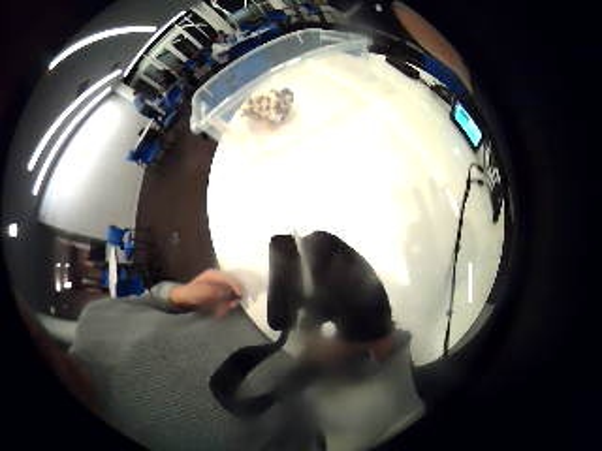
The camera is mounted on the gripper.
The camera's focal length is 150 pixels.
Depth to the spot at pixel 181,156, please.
2170 millimetres
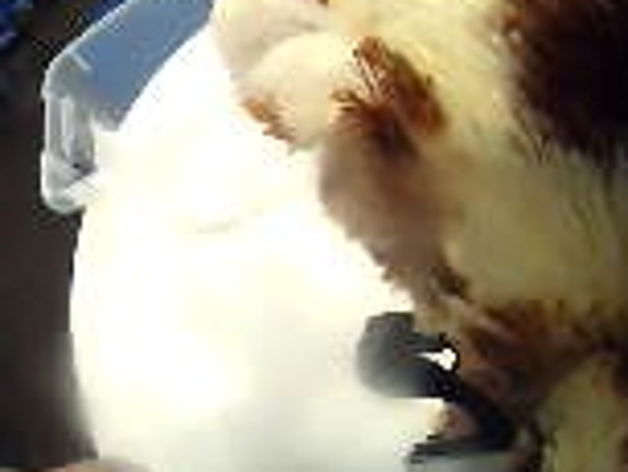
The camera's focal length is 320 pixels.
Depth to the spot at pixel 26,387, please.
1195 millimetres
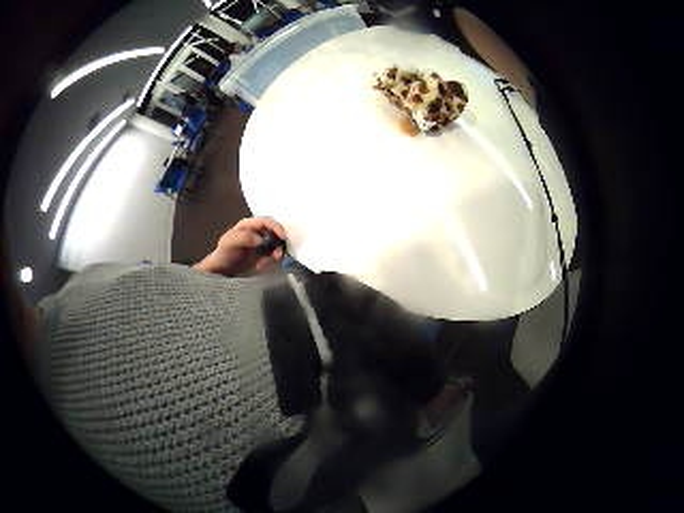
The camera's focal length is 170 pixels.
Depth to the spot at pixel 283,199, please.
314 millimetres
